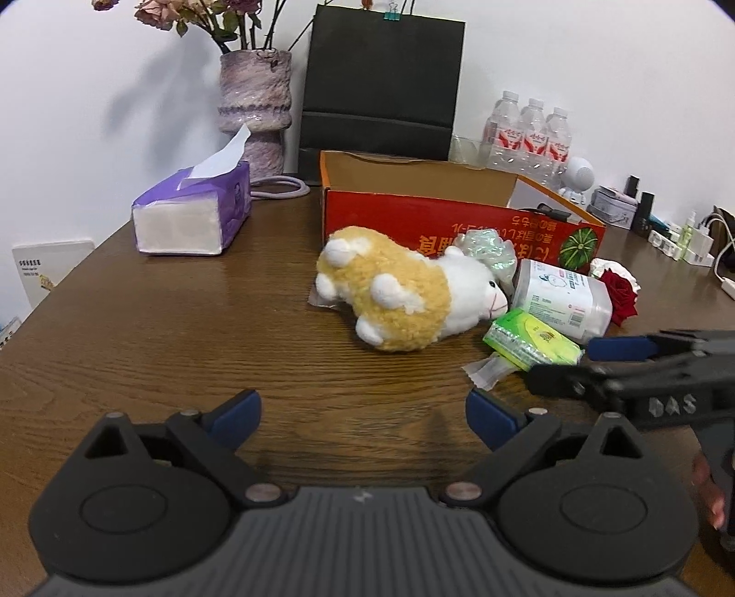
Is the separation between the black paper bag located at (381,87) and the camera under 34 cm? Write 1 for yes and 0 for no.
0

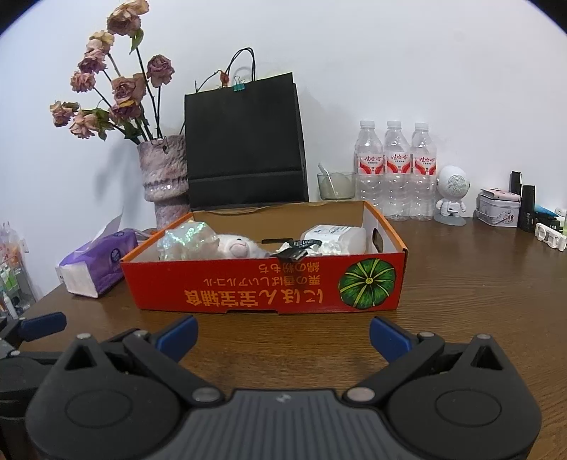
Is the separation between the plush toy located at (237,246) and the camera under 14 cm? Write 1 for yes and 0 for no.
0

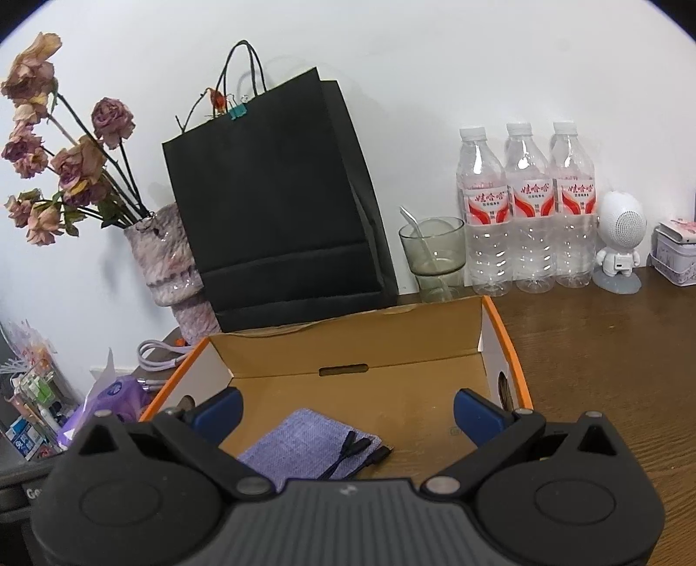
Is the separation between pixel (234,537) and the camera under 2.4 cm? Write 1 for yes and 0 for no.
0

